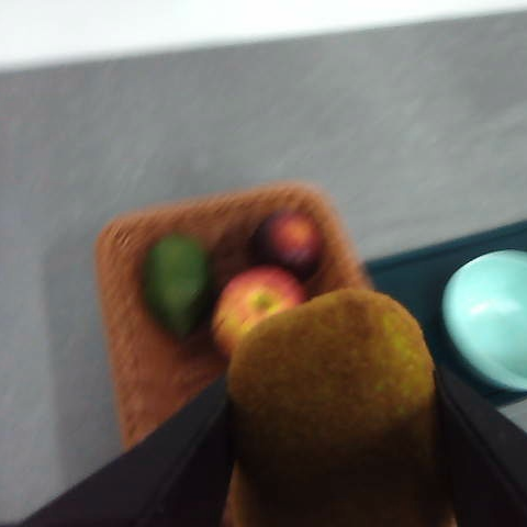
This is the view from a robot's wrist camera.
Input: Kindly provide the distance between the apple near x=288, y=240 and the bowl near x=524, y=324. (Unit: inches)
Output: 9 inches
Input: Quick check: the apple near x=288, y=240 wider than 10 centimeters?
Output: Nope
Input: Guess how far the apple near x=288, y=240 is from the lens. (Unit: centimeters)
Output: 40 centimeters
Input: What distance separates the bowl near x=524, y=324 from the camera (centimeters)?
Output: 46 centimeters
